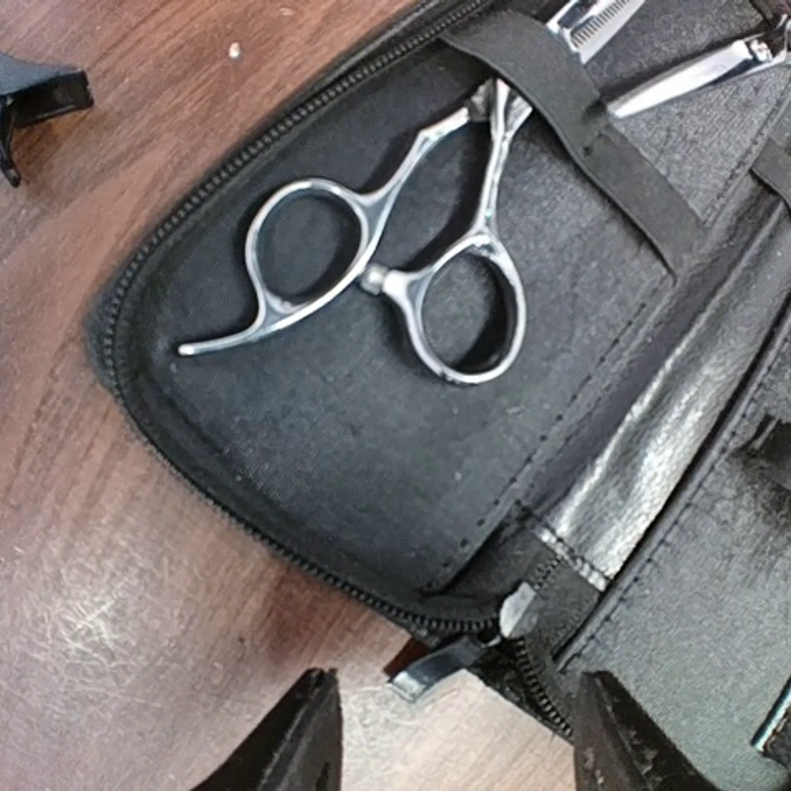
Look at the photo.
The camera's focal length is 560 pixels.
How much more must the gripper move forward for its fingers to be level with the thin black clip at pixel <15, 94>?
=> About 3.0cm, forward only.
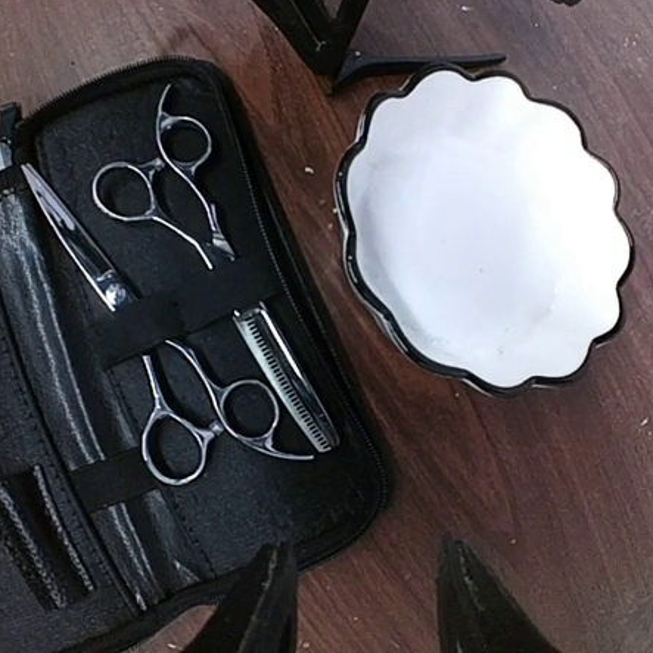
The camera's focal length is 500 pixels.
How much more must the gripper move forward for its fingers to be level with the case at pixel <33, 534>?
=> About 3.0cm, forward only.
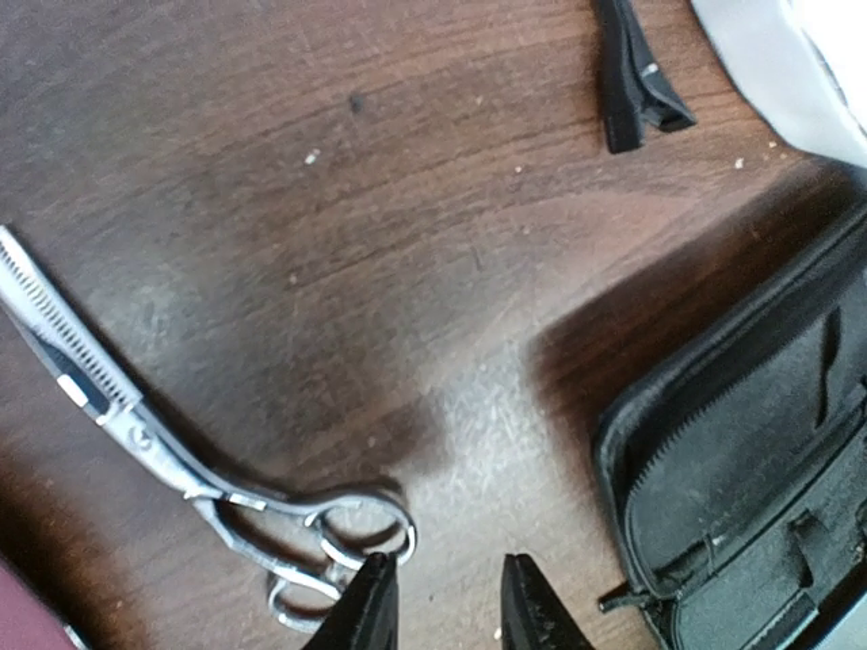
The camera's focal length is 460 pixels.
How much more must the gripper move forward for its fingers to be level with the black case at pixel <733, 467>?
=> About 4.3cm, forward only.
